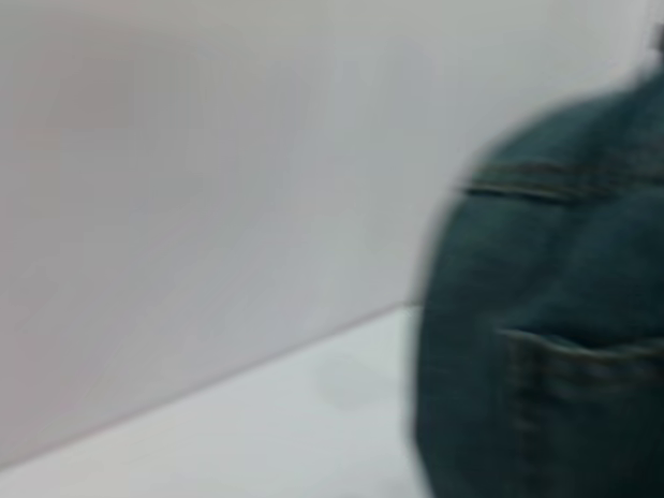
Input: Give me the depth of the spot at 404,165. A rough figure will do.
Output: 53 centimeters
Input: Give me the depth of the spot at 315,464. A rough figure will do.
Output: 40 centimeters
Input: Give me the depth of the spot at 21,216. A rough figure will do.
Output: 30 centimeters
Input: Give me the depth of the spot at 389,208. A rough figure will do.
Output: 54 centimeters
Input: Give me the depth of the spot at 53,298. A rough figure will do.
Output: 33 centimeters
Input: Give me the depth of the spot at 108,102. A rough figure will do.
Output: 31 centimeters
